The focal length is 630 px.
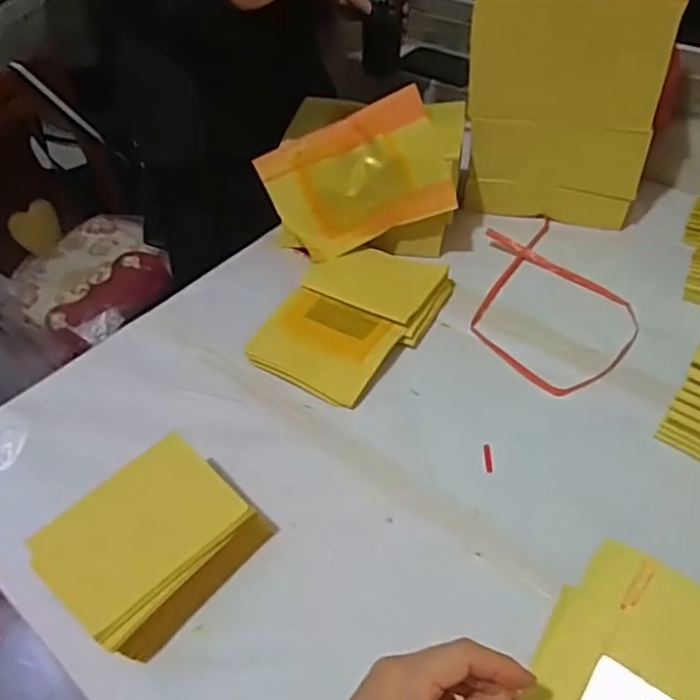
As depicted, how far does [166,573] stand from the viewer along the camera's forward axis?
0.535 m

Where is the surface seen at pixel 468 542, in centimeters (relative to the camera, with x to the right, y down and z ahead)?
(11.5, 18.6, 60.5)

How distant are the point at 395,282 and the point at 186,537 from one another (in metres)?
0.423

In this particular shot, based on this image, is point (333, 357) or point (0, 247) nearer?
point (333, 357)

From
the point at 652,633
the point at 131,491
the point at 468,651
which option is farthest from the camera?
the point at 131,491

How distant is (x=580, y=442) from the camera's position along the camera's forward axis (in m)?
0.635

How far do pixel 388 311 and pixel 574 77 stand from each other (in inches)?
14.71

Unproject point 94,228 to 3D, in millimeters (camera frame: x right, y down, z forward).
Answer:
(-565, -271, 1447)

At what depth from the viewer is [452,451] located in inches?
26.07

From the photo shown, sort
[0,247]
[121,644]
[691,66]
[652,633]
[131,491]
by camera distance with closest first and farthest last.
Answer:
[652,633], [121,644], [131,491], [691,66], [0,247]

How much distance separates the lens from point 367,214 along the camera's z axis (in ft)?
2.761

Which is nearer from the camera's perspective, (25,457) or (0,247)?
(25,457)

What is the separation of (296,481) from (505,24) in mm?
590

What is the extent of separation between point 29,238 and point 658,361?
4.227 feet

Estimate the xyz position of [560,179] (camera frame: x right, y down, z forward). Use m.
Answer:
(0.298, -0.241, 0.884)

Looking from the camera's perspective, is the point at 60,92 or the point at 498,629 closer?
the point at 498,629

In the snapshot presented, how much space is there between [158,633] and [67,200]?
1208mm

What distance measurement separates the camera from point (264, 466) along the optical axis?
680mm

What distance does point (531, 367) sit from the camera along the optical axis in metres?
0.727

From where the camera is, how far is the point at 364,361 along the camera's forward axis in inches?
29.51

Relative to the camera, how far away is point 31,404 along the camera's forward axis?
77.5 cm

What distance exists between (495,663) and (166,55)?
97.5 cm

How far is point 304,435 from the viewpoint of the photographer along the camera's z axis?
0.701 m
